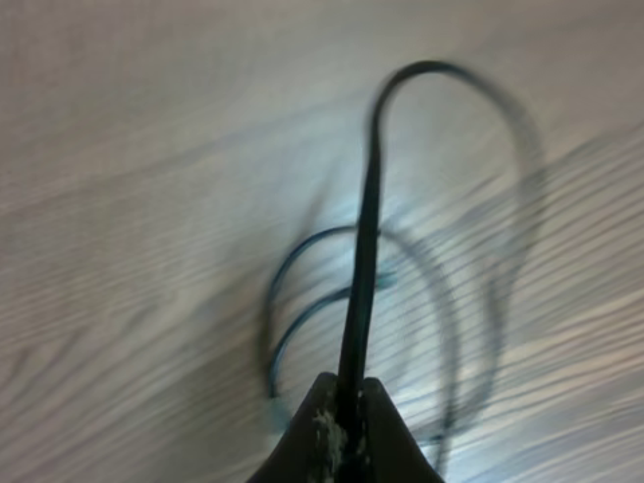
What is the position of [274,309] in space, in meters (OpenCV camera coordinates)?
(-0.032, 0.046, 0.301)

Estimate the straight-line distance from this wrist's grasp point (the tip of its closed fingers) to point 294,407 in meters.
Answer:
0.218

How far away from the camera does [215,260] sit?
11.91 inches

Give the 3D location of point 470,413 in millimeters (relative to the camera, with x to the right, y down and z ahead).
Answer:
(105, 122, 299)

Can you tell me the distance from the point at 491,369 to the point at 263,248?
0.183 meters

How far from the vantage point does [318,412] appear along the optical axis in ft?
0.241

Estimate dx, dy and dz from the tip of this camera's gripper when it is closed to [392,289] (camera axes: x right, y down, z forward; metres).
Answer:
(0.043, -0.001, 0.209)

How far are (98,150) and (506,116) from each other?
0.290 meters

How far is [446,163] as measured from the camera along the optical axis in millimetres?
311

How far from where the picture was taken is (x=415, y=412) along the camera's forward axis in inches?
11.76

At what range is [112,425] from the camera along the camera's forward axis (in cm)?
29.4

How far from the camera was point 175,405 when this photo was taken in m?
0.295

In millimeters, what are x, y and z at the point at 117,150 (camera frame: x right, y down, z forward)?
(-138, -62, 306)

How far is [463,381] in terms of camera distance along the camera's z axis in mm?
301

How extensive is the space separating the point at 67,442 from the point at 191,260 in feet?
0.458

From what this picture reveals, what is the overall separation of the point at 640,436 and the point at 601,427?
32 millimetres

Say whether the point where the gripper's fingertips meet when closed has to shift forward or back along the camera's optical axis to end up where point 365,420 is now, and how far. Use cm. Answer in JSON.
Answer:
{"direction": "back", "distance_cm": 2.4}

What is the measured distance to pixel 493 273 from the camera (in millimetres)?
307

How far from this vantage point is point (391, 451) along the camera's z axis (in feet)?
0.201

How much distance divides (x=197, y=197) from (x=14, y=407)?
0.178 m

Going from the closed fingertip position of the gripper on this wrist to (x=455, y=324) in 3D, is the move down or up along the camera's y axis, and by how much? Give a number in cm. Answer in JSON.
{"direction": "down", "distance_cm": 2.5}

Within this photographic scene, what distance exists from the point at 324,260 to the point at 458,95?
0.157 metres
